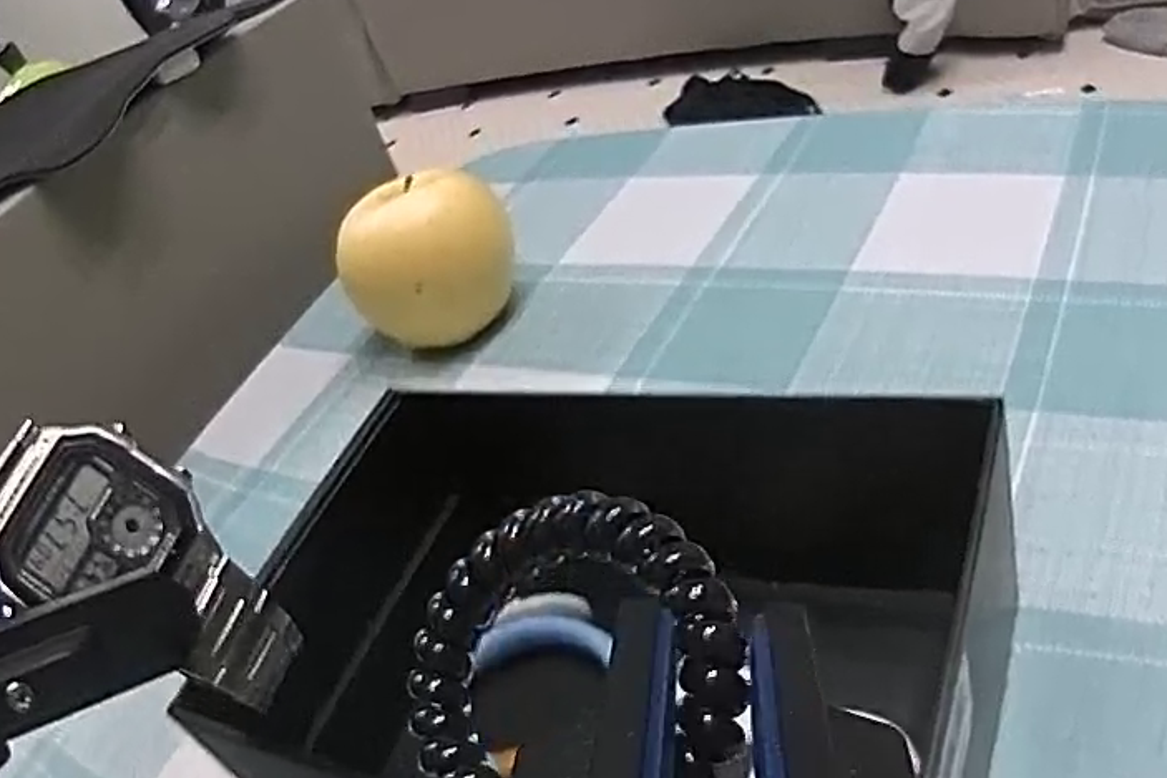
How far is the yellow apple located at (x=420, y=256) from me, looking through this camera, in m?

About 0.394m.

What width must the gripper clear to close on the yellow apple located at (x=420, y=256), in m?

About 0.074m.

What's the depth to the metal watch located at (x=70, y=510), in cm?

About 15.8cm.

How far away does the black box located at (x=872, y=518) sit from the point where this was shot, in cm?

About 25.5cm.

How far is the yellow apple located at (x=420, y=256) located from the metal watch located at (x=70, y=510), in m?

About 0.246m.

